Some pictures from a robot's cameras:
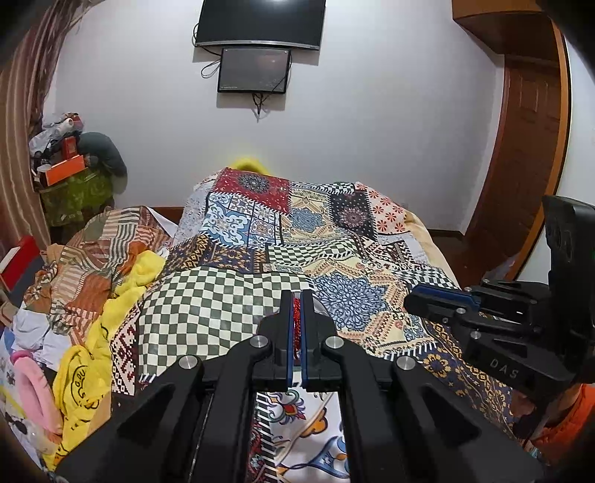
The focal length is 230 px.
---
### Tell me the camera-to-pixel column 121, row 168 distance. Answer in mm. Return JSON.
{"estimate_mm": 1155}

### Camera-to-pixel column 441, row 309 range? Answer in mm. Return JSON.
{"estimate_mm": 133}

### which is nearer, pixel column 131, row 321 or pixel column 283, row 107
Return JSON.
{"estimate": "pixel column 131, row 321"}

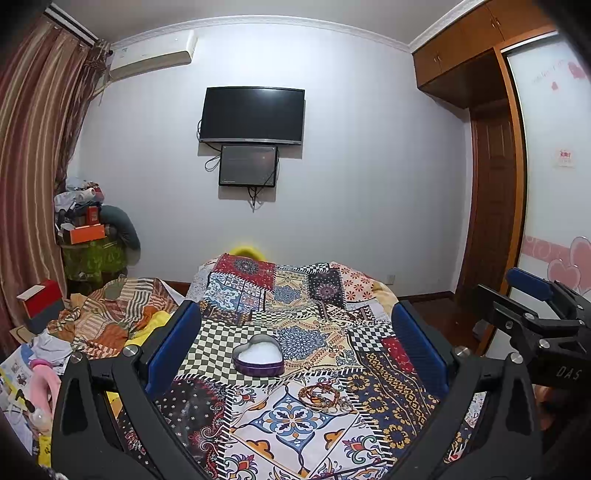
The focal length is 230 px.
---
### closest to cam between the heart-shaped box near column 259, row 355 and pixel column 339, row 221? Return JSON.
{"estimate": "heart-shaped box near column 259, row 355"}

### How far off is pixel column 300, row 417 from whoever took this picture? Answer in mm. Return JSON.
{"estimate_mm": 245}

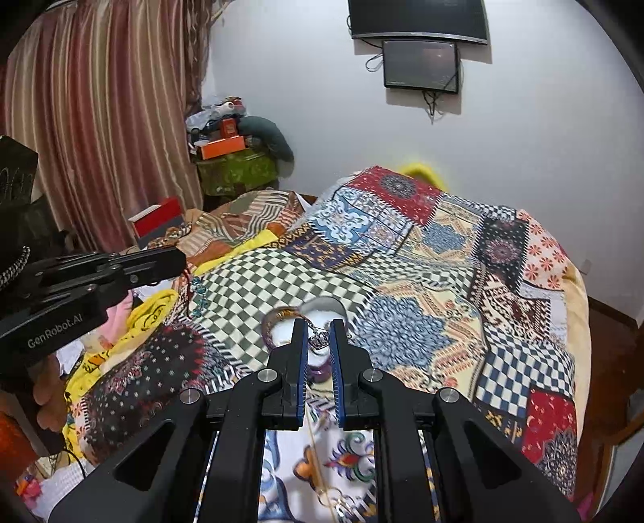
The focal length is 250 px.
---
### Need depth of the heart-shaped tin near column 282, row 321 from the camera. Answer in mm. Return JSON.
{"estimate_mm": 298}

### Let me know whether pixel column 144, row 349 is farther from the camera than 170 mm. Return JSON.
{"estimate": true}

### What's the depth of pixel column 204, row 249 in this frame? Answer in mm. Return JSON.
{"estimate_mm": 819}

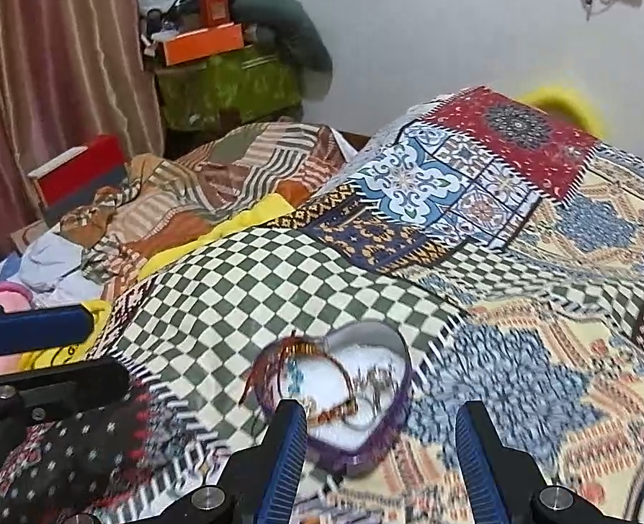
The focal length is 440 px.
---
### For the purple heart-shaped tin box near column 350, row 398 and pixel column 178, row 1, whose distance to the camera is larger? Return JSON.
{"estimate": "pixel column 178, row 1"}

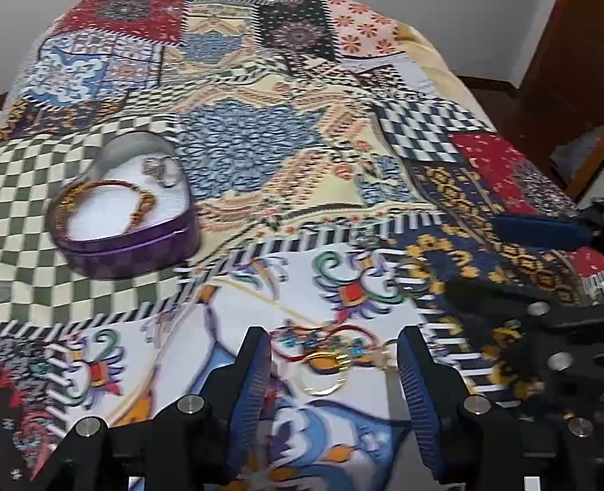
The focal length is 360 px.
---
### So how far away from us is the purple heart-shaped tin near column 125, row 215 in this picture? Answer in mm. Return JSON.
{"estimate_mm": 197}

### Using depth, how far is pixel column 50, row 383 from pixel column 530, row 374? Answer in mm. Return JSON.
{"estimate_mm": 236}

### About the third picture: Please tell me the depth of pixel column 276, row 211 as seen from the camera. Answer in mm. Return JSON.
{"estimate_mm": 1059}

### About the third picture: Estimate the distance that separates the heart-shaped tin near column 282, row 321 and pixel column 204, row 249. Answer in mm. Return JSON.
{"estimate_mm": 638}

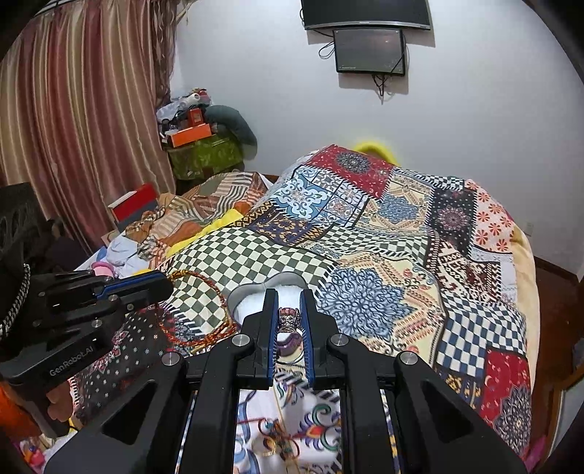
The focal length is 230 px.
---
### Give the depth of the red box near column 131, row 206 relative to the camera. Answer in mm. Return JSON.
{"estimate_mm": 1010}

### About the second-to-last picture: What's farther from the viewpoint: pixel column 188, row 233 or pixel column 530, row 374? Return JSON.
{"estimate": "pixel column 188, row 233"}

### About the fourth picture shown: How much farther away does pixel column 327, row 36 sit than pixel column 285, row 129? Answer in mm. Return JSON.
{"estimate_mm": 461}

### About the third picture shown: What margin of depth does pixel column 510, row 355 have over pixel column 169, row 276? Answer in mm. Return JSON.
{"estimate_mm": 81}

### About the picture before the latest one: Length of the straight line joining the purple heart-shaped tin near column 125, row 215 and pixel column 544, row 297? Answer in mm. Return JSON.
{"estimate_mm": 219}

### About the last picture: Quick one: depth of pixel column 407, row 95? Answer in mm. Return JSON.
{"estimate_mm": 920}

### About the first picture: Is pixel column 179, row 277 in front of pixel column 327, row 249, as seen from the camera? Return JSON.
{"estimate": true}

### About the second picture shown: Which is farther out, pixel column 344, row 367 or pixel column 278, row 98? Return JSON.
{"estimate": "pixel column 278, row 98"}

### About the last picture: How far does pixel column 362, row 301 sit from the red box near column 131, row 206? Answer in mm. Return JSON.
{"estimate_mm": 1215}

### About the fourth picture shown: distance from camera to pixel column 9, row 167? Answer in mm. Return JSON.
{"estimate_mm": 1389}

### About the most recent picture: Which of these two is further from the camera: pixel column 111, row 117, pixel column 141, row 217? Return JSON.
{"estimate": "pixel column 111, row 117"}

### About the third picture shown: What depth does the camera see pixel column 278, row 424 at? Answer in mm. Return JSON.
{"estimate_mm": 66}

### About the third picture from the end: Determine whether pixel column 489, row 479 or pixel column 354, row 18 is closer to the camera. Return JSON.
{"estimate": "pixel column 489, row 479"}

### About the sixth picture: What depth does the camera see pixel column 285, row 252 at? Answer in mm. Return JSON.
{"estimate_mm": 354}

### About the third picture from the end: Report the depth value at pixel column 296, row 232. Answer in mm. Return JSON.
{"estimate_mm": 417}

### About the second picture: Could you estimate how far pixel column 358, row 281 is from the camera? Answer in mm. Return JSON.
{"estimate_mm": 925}

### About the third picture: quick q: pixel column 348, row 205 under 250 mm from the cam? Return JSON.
{"estimate": false}

